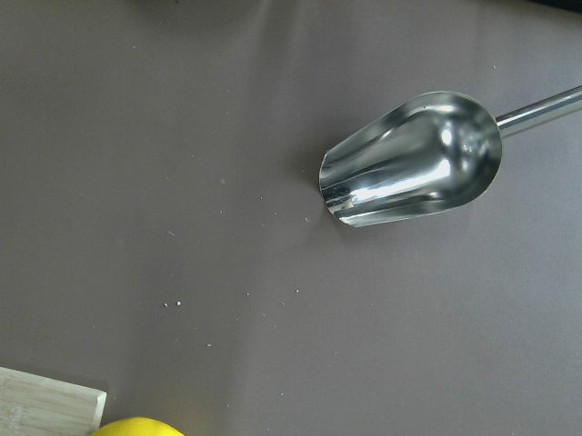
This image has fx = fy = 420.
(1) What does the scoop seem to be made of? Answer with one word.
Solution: Metal
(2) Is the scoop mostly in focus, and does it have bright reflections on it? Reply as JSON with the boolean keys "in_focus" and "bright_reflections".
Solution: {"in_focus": true, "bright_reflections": true}
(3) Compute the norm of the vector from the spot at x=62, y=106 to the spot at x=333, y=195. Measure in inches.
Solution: I'd say 10.0 inches.
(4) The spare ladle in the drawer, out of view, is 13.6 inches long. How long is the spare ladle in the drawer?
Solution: 13.6 inches
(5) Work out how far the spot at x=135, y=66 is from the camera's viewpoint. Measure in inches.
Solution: Roughly 15.0 inches from the viewpoint.
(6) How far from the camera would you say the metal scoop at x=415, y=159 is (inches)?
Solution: 13.6 inches.
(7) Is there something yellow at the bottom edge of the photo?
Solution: Yes, part of a rounded yellow object shows at the bottom edge.
